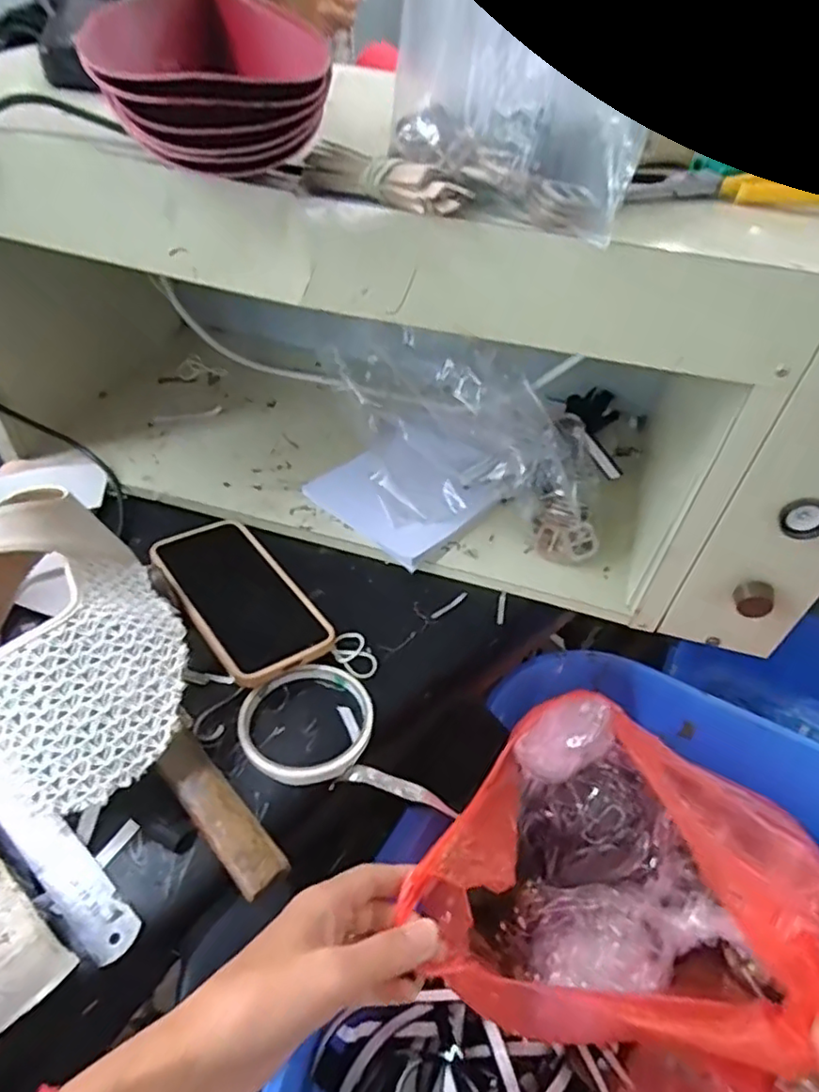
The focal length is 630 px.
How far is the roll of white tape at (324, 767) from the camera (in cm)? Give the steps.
Edge pixels: (236, 724), (374, 724)
Actual size ≈ 9.1 cm
Apparent size = 374 − 236 = 138 px
Depth = focal length × actual size ÷ apparent size = 630 × 9.1 ÷ 138 = 41.5 cm
